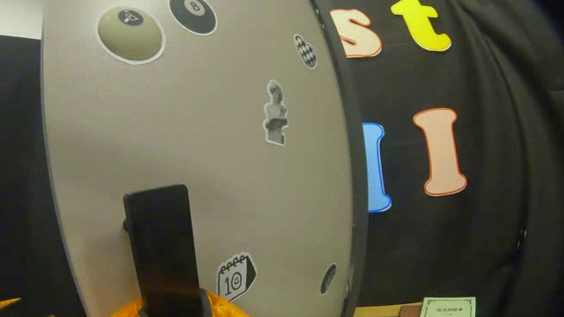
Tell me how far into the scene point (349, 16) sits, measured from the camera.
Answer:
approximately 828 millimetres
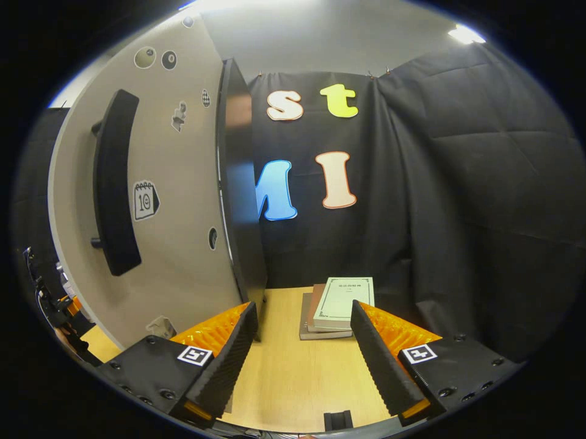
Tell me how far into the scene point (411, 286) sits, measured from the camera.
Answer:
approximately 682 millimetres
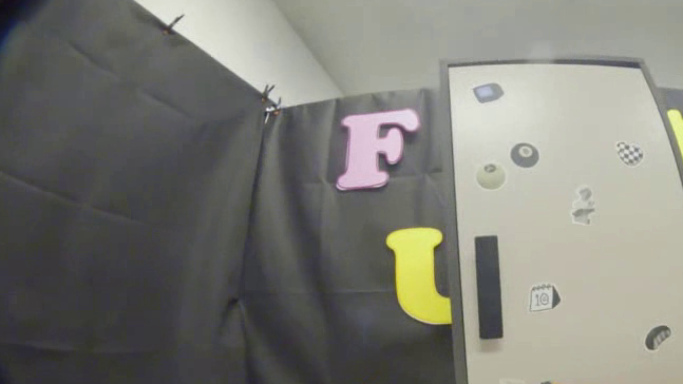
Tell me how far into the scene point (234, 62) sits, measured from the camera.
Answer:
approximately 1863 millimetres
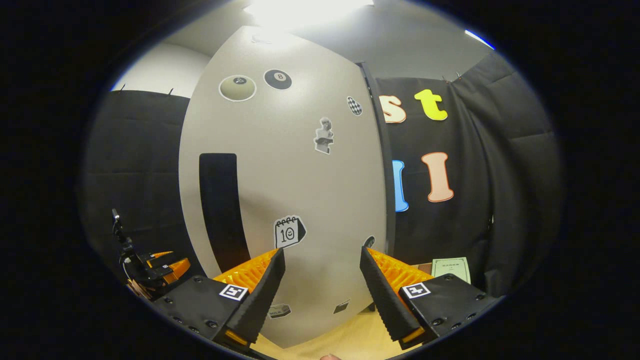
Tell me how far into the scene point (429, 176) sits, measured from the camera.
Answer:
approximately 688 millimetres
